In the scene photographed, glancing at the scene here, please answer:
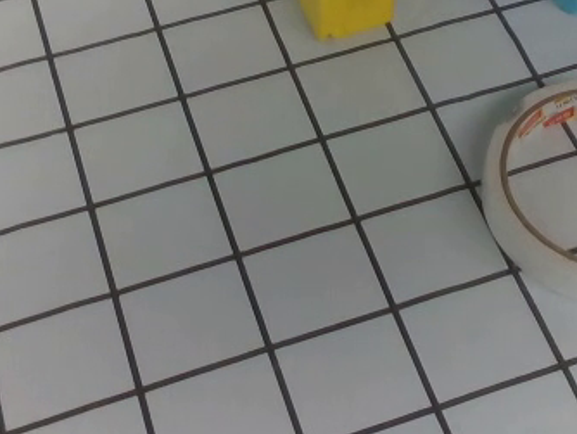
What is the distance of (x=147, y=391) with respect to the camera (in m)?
0.380

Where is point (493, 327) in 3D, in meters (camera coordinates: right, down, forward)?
(0.075, 0.041, 0.389)

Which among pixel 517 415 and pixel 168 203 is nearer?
pixel 517 415

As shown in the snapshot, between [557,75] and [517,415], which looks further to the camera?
[557,75]

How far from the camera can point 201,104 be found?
1.475ft

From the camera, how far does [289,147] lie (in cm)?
43.6

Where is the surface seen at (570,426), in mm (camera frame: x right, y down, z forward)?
(98, 72, 367)

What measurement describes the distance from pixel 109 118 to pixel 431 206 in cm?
14.2

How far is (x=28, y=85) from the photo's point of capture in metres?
0.459

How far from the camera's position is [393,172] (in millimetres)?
427

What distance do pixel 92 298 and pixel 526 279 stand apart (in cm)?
16.4

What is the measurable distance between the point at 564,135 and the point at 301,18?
0.129 meters

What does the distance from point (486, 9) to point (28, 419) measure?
264 millimetres

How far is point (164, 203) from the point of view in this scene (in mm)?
423

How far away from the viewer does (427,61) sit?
0.458 metres

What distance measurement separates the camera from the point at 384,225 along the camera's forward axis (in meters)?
0.414

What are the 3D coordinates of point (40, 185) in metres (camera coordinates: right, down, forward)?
(-0.101, -0.013, 0.430)

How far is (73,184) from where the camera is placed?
42.9cm

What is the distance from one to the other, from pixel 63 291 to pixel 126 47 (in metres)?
0.124

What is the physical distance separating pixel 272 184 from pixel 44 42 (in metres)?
0.130
